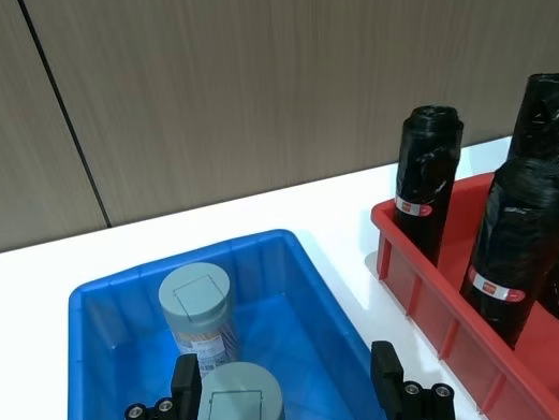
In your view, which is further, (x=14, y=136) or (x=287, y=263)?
(x=14, y=136)

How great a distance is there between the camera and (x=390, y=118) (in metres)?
0.52

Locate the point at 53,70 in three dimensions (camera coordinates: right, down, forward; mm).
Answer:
(-202, -125, 373)

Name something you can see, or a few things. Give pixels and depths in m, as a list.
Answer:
- blue box [322, 285]: 0.292 m

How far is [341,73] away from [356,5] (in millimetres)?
67

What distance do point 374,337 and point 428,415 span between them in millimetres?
199

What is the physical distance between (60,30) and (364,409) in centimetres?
38.0

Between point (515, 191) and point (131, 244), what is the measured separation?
1.189 feet

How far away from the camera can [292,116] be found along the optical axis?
1.557 ft

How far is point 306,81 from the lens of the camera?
1.506 feet

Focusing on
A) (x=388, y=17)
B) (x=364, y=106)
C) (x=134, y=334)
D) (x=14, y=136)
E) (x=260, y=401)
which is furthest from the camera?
(x=364, y=106)

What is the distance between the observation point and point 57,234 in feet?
1.49

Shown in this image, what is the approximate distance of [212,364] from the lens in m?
0.29

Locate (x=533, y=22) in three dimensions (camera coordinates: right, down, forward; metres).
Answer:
(0.301, -0.222, 0.512)

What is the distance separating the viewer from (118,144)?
42.5 cm

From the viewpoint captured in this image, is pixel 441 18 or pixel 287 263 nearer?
pixel 287 263

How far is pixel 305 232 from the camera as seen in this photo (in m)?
0.46

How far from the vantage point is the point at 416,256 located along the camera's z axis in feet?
1.03
